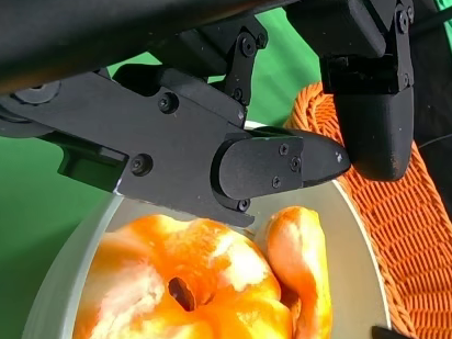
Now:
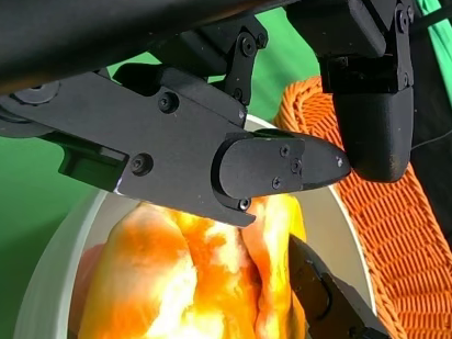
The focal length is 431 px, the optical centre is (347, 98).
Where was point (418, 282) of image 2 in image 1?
[430, 280]
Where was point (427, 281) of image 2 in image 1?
[439, 279]
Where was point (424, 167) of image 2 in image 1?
[437, 164]
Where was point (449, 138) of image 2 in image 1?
out of view
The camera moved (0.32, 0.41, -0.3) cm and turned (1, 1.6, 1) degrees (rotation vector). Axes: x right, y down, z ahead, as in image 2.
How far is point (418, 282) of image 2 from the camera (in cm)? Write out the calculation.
Match in image 1: (430, 280)
Lens distortion: small
Corrected for the turn = (430, 280) rotated by (-1, -1.6, -1) degrees = (421, 287)
Shift in y = 287 - 282 = 5 px, too small to triangulate
Depth by eye ≈ 46.9 cm
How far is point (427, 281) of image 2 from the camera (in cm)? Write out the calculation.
Match in image 1: (439, 279)
Lens distortion: small
Corrected for the turn = (439, 279) rotated by (-1, -1.6, -1) degrees = (430, 285)
Shift in y = 285 - 281 = 4 px, too small to triangulate
Depth by eye ≈ 47.0 cm
